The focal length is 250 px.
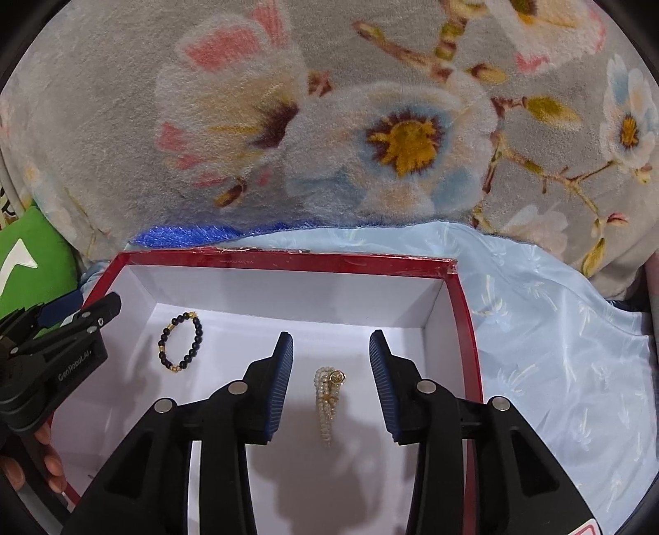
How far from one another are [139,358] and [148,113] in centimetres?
26.9

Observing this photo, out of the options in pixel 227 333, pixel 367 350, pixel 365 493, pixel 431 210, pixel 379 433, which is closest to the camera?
pixel 365 493

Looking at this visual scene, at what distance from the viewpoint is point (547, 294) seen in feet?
0.71

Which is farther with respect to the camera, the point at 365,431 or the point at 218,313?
the point at 218,313

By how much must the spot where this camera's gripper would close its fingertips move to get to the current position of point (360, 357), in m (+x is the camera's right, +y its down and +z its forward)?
(0.024, 0.034, 0.087)

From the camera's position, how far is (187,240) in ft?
0.95

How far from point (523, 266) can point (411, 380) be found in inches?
11.31

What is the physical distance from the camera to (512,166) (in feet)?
0.66

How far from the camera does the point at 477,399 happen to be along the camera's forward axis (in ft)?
0.34

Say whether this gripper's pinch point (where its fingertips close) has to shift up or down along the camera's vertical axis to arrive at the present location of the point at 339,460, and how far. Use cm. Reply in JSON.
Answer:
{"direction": "down", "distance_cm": 10.9}

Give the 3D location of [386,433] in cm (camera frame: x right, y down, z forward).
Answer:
(4.6, 13.0, 17.9)

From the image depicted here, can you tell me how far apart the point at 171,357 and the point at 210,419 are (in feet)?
0.71

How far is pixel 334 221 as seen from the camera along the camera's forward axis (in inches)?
11.39

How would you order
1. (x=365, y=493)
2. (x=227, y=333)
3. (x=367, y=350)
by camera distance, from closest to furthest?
1. (x=365, y=493)
2. (x=367, y=350)
3. (x=227, y=333)

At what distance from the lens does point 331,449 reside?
0.560 feet

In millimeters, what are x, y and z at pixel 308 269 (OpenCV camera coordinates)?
(-17, -5, 186)

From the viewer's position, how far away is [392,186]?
0.797 feet

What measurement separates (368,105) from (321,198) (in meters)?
0.12

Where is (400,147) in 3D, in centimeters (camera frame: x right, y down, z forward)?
(6.3, -11.8, 20.6)

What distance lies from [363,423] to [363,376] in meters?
0.04

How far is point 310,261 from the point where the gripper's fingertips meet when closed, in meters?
0.07

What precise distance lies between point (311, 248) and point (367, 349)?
0.368 feet

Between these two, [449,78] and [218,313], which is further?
[218,313]

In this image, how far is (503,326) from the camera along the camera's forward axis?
0.20 meters

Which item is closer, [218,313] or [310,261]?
[310,261]

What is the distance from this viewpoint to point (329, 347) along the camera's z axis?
22.5 centimetres

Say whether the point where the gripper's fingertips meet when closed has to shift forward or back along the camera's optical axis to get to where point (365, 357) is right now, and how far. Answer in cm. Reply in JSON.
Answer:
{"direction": "forward", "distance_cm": 8.7}
